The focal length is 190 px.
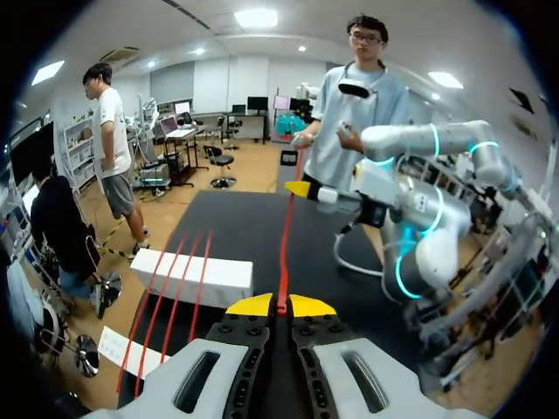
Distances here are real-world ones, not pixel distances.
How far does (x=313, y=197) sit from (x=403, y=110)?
26.18 inches

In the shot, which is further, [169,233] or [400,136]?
[169,233]

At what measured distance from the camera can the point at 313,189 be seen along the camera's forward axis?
304mm

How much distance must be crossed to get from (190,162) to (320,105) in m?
2.953

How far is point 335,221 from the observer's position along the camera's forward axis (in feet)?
2.264

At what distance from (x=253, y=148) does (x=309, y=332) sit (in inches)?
167.73

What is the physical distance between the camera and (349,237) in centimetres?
61.9

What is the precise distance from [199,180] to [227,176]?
17.16 inches

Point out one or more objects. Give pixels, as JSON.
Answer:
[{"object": "red tape", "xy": [286, 236]}]

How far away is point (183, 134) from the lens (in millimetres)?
1906

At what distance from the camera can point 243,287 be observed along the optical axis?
1.029 feet

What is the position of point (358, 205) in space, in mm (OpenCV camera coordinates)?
(126, -17, 295)

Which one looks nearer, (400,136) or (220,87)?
(400,136)

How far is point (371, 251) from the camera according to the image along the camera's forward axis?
569 millimetres

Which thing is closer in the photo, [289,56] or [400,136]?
[400,136]

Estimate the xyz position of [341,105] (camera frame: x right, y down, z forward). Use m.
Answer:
(0.262, -0.496, 0.696)

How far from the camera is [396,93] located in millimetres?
542

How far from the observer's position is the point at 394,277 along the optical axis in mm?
308
